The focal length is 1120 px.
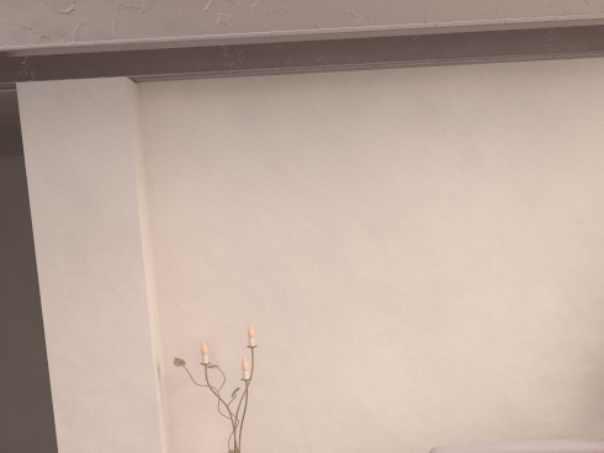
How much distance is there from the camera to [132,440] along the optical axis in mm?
4293

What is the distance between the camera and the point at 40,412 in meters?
6.96

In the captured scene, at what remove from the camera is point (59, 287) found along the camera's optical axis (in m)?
4.33

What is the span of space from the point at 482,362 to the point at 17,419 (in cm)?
364

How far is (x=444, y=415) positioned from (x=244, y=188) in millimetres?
1171

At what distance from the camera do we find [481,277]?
4.39 metres

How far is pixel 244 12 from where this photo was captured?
148 inches

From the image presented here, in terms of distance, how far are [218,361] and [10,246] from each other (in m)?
2.92

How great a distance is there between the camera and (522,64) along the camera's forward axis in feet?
14.4

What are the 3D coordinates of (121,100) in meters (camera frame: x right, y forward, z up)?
(-0.65, 4.32, 0.43)

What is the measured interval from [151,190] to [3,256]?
9.18 feet

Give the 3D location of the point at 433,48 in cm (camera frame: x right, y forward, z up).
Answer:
(50, 440, 65)

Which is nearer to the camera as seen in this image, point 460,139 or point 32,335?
point 460,139

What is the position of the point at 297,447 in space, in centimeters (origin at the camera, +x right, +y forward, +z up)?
(-2, 443, -87)

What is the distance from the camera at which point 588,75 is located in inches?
172

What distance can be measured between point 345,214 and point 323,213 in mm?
86

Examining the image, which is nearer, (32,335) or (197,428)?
(197,428)

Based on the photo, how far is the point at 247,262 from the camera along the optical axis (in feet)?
14.6

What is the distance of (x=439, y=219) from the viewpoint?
4406mm

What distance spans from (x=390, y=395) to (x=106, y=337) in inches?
43.8

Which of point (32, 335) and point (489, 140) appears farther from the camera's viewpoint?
point (32, 335)
